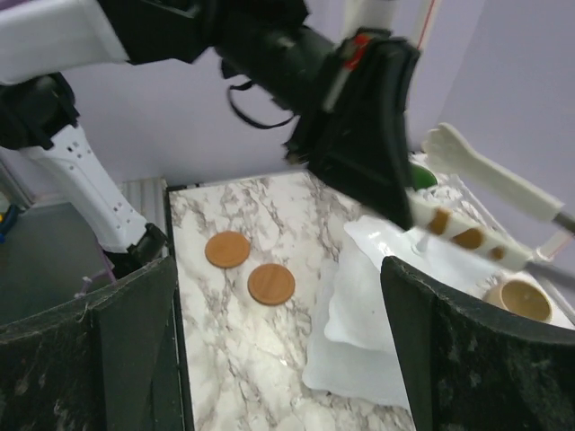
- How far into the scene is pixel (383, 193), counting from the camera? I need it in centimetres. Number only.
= 24.5
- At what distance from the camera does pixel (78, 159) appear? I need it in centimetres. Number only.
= 44.7
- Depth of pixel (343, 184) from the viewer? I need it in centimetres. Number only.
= 25.6
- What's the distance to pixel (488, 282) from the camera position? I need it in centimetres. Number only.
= 71.4
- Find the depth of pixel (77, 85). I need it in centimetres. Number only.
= 64.6
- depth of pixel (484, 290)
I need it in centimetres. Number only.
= 69.8
